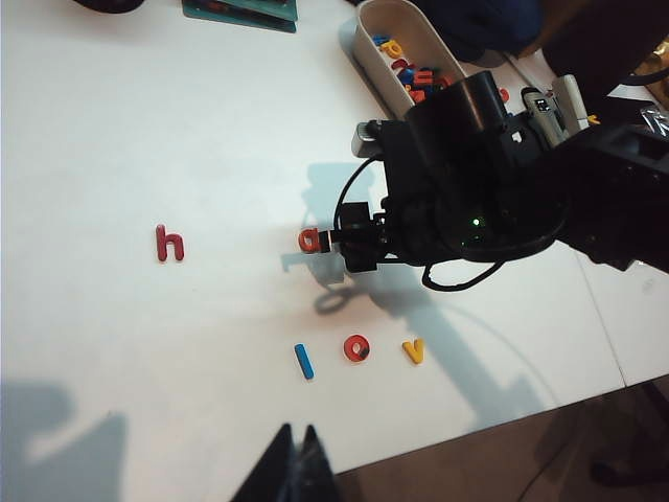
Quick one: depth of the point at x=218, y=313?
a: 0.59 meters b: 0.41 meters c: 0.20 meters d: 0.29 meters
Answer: b
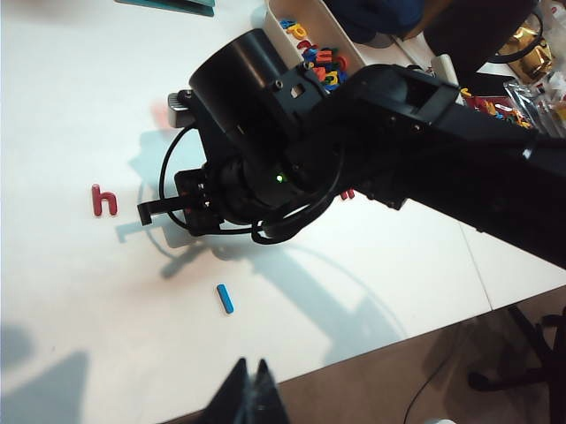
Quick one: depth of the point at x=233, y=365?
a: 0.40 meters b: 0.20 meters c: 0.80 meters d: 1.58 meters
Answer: a
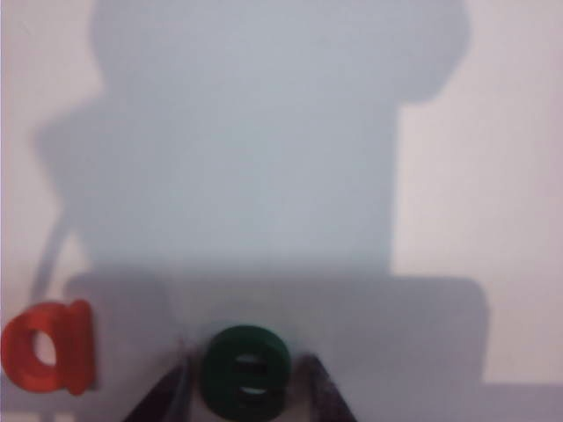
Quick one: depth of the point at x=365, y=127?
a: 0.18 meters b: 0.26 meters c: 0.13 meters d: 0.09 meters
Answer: d
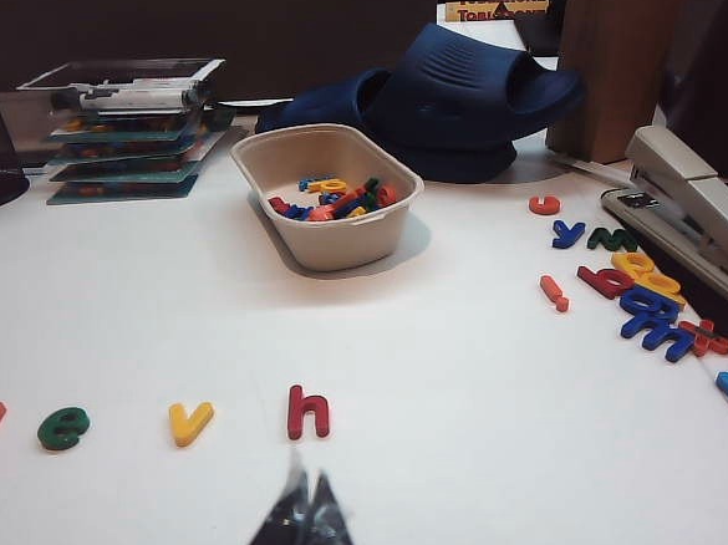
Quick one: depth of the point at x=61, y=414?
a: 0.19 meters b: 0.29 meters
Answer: b
